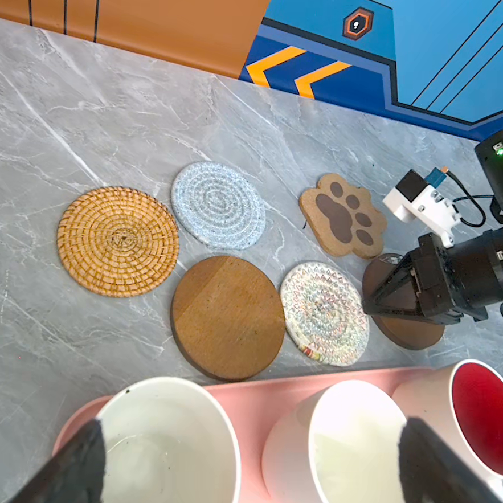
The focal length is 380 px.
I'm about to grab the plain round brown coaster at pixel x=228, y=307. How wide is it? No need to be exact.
11 cm
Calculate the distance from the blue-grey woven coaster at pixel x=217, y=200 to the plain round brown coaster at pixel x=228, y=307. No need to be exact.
12 cm
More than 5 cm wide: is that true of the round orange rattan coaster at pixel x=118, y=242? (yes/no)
yes
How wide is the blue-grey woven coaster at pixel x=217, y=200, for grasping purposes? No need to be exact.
11 cm
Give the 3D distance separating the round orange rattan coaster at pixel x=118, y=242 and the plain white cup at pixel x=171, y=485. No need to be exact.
19 cm
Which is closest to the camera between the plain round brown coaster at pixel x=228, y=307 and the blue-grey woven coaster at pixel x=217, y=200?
the plain round brown coaster
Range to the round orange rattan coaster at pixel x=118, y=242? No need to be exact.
35 cm
